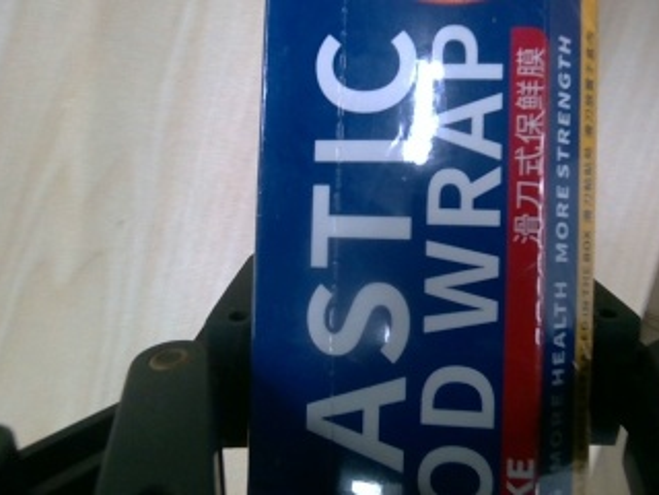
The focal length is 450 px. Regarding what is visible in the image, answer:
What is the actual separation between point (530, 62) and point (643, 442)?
58 mm

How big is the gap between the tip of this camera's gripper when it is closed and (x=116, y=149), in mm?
136

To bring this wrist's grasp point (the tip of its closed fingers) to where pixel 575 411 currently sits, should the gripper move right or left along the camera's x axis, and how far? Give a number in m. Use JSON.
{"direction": "right", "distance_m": 0.018}

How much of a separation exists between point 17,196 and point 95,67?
6.1 centimetres

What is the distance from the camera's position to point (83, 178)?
187 millimetres

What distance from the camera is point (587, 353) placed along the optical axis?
0.210 ft

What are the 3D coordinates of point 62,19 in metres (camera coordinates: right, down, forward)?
(-0.105, -0.090, 0.183)

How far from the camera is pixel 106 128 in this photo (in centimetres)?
18.6

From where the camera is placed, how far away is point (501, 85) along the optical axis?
0.202 feet

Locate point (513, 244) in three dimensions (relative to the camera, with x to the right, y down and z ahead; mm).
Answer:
(26, 0, 62)

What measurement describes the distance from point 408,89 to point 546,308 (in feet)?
0.122

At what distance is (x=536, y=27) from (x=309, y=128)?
0.035m

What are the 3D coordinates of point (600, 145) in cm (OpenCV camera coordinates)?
(12.4, -4.7, 19.5)

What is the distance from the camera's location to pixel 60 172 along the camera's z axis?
18.7 centimetres

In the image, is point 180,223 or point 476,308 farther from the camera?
point 180,223

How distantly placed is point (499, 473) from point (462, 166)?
1.75 inches

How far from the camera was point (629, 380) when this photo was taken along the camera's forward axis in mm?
72

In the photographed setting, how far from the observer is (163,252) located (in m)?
0.190

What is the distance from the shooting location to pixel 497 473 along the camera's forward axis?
6.2cm

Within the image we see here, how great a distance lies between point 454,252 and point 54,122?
0.602ft

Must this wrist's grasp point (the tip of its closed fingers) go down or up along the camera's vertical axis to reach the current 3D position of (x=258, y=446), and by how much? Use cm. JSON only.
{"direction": "down", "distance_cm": 2.3}

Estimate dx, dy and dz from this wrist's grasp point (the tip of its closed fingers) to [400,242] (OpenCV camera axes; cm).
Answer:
(-0.7, -0.8, -4.8)

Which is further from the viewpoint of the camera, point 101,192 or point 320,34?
point 101,192

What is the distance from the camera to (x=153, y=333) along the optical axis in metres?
0.192
